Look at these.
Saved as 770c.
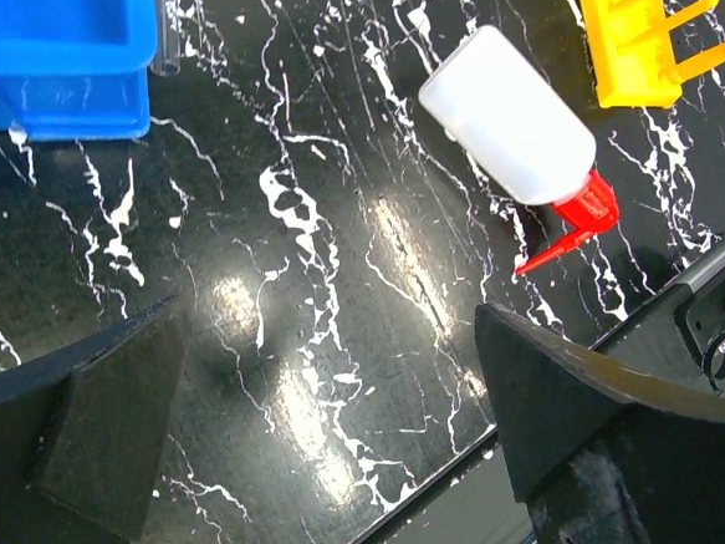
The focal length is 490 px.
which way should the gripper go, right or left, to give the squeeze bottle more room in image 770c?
Left
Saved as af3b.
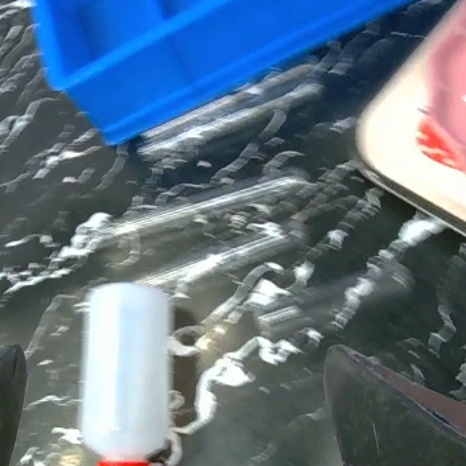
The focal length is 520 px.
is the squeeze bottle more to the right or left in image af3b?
Left
